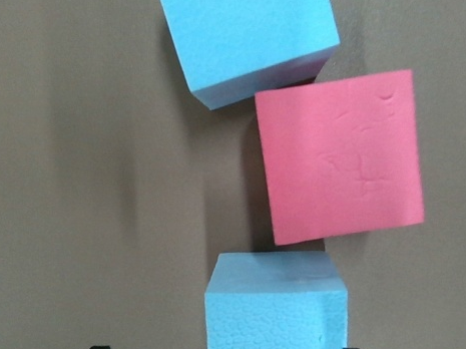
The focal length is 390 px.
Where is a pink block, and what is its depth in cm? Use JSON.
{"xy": [340, 138], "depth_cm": 14.9}
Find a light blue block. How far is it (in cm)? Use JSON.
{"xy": [275, 304], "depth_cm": 16.0}
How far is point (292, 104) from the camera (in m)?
0.147
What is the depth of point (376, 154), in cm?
15.0
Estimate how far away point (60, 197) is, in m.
0.216
